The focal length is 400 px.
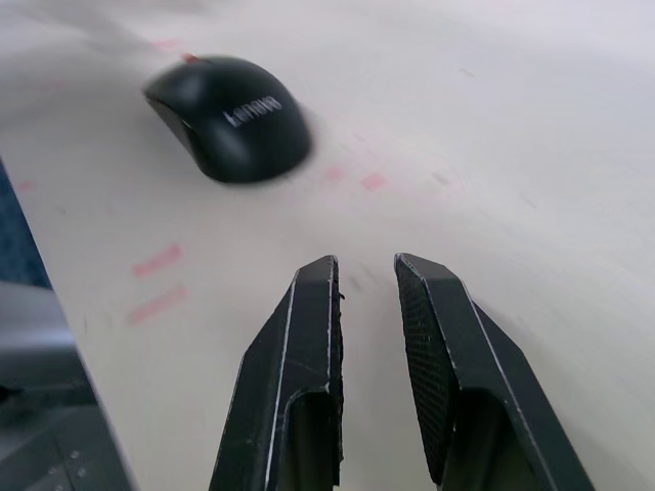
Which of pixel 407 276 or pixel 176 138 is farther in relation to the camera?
pixel 176 138

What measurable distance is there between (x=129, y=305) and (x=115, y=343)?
16 mm

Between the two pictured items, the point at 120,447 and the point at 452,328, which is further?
the point at 120,447

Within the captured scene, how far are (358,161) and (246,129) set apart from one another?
0.180 ft

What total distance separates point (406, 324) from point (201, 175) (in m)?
0.14

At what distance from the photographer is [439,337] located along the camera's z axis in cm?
6.6

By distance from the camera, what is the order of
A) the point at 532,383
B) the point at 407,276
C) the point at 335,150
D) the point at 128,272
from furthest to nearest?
the point at 335,150, the point at 128,272, the point at 407,276, the point at 532,383

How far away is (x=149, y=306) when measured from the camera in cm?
14.5

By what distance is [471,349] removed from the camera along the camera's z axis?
63mm

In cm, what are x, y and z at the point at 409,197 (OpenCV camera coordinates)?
(3.5, -1.8, 17.1)

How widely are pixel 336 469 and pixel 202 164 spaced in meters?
0.16

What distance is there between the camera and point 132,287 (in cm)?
15.2

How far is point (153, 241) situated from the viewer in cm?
16.8

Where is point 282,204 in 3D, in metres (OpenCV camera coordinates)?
(-0.019, -0.016, 0.177)

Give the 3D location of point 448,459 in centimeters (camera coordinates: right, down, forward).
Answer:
(2.0, 3.6, 6.4)

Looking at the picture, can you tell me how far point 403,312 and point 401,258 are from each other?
1.3 cm

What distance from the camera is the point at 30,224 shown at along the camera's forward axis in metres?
0.18

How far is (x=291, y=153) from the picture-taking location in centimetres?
19.3

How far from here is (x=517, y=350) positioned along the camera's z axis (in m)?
0.07

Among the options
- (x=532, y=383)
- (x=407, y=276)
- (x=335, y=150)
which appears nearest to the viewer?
(x=532, y=383)

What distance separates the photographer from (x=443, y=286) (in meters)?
0.07
